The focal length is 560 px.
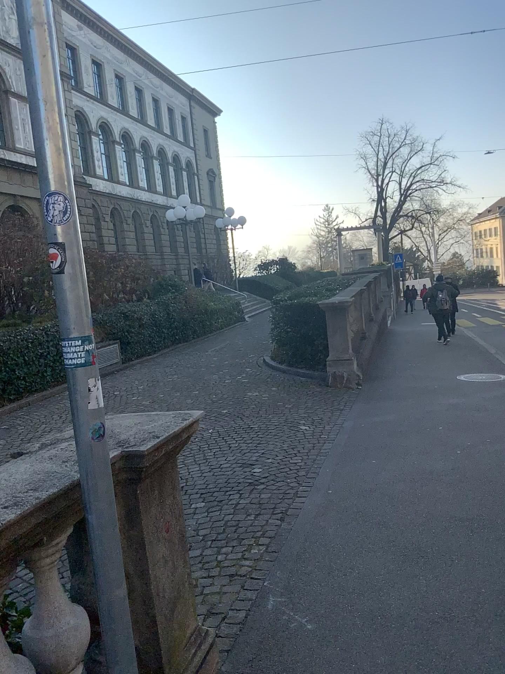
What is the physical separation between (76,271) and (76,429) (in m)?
0.37

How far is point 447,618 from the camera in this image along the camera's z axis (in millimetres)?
2533

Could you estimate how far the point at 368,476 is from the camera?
4.42m

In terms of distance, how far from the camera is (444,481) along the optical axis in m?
4.21

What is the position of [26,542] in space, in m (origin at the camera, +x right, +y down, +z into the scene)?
(-0.60, 0.56, 1.48)

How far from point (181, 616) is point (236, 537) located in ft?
5.02

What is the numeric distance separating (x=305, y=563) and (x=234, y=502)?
1160mm

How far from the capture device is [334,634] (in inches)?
97.1

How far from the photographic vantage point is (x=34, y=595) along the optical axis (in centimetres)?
168

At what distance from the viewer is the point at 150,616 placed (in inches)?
78.6

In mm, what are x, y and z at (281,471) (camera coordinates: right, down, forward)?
(258, 1214, 4793)

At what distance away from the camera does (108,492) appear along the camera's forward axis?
140cm

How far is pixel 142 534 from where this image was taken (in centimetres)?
192

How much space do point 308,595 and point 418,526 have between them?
3.44ft

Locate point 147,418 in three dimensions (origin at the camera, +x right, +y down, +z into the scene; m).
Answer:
(-0.39, 0.33, 2.08)

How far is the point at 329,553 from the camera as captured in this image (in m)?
3.24
